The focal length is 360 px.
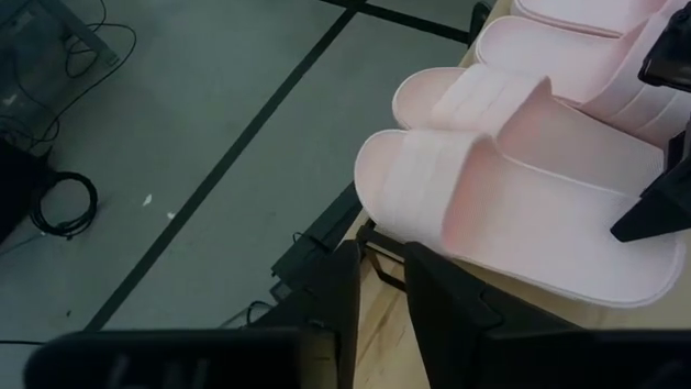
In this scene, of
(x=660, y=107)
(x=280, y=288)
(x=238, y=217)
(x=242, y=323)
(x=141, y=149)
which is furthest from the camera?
(x=141, y=149)

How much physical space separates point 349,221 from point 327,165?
2.348 ft

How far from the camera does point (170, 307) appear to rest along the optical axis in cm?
144.9

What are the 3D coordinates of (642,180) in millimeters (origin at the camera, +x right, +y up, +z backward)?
(239, 11, -281)

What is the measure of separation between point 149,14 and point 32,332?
6.385 feet

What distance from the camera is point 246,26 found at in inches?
82.11

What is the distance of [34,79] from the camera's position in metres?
2.165

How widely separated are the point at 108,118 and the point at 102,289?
0.993 m

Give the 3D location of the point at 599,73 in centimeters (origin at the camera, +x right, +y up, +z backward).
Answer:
(23.1, 11.1, -31.9)

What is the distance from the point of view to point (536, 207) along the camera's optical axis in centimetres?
29.3

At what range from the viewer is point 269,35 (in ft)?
6.603

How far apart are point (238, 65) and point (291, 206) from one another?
944mm

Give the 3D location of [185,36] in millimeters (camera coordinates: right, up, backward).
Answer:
(-973, 955, -2157)

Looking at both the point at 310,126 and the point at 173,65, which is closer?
the point at 310,126

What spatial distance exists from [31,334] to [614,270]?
2.090 m

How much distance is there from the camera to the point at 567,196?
11.45 inches

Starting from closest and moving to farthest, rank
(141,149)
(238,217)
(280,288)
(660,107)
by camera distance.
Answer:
1. (660,107)
2. (280,288)
3. (238,217)
4. (141,149)

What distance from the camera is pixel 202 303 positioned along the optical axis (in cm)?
142.6

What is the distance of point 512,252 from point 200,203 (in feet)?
5.133

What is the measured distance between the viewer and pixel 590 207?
0.928 ft

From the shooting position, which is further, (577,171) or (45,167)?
(45,167)

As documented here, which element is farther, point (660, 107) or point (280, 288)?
point (280, 288)

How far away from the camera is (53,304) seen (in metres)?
1.572
